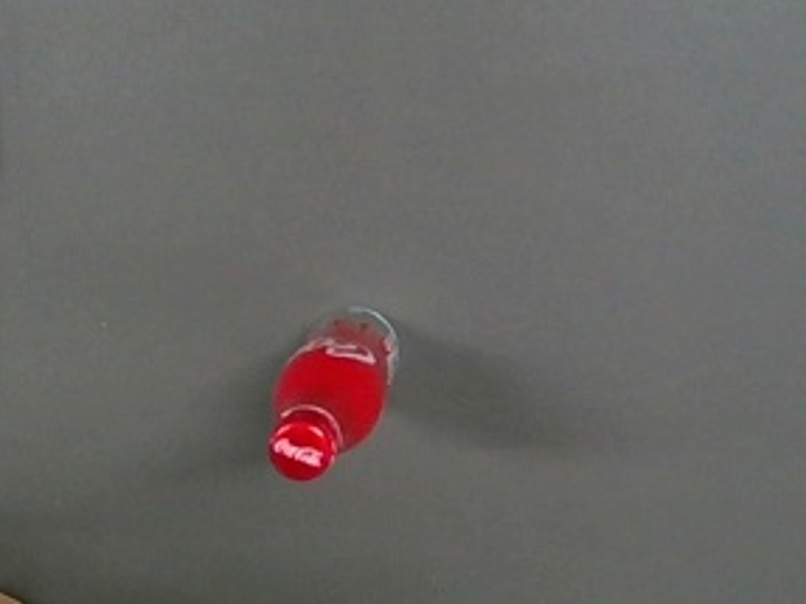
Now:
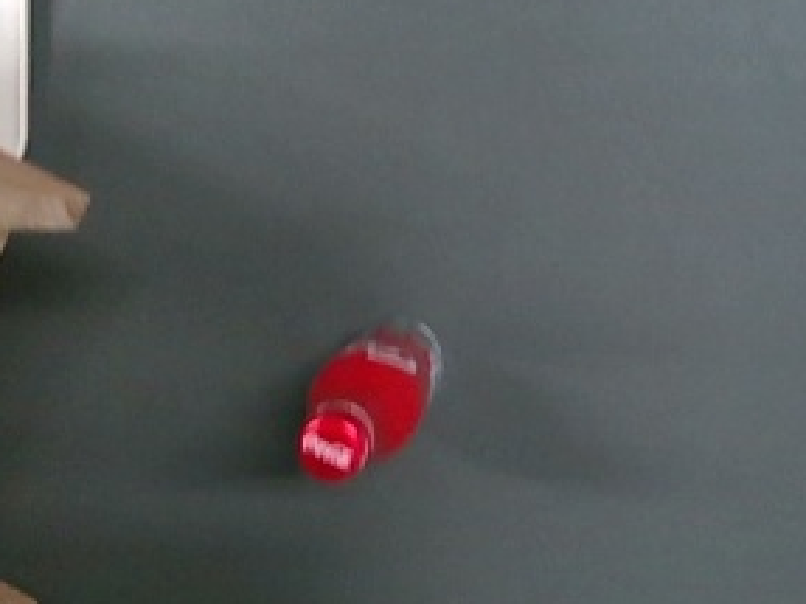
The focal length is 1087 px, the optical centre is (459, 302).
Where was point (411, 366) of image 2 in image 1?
[369, 359]
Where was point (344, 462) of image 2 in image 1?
[314, 462]
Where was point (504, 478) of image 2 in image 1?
[465, 452]
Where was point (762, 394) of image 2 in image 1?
[703, 355]
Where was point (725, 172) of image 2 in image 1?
[656, 147]
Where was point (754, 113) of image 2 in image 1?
[679, 89]
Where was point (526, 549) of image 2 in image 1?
[491, 517]
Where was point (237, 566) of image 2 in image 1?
[215, 555]
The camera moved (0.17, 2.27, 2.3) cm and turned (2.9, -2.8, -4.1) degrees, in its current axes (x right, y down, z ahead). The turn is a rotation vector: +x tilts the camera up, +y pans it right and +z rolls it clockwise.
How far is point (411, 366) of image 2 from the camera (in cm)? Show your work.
In image 1: (369, 359)
Lens distortion: small
Corrected for the turn = (369, 359) rotated by (-2.9, 2.8, 4.1) degrees = (416, 409)
Parallax in y = 409 − 366 = 43 px
Pixels from centre = 409 − 302 = 107 px
Depth = (focal length × move down − pixels from centre × move ahead) ÷ parallax = (1087 × 2.27 − 107 × 2.3) ÷ 43 = (2467.49 − 246.1) ÷ 43 = 2221.39 ÷ 43 = 51.7 cm
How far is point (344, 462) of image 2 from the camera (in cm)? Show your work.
In image 1: (314, 462)
Lens distortion: small
Corrected for the turn = (314, 462) rotated by (-2.9, 2.8, 4.1) degrees = (354, 509)
Parallax in y = 509 − 462 = 47 px
Pixels from centre = 509 − 302 = 207 px
Depth = (focal length × move down − pixels from centre × move ahead) ÷ parallax = (1087 × 2.27 − 207 × 2.3) ÷ 47 = (2467.49 − 476.1) ÷ 47 = 1991.39 ÷ 47 = 42.4 cm
